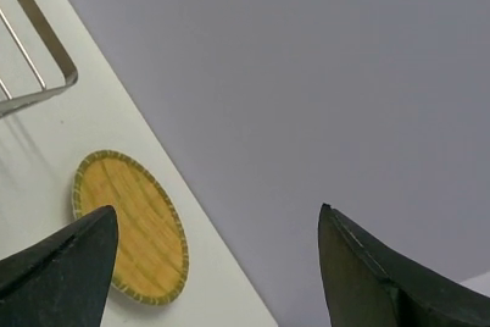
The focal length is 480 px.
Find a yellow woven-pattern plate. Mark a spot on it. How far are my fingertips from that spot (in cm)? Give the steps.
Where the fingertips would meet: pixel (215, 218), depth ≈ 14.9 cm
Yellow woven-pattern plate: pixel (151, 264), depth ≈ 52.6 cm
Ahead = object depth - fingertip depth = 52.6 - 14.9 = 37.7 cm
Right of the fingertips ≈ -8.3 cm
Down from the fingertips ≈ 9.7 cm
Total distance = √(ahead² + right² + down²) = √(37.7² + (-8.3)² + 9.7²) = 39.8 cm
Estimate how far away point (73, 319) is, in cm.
10.9
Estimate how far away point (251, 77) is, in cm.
64.2
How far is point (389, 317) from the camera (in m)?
0.08
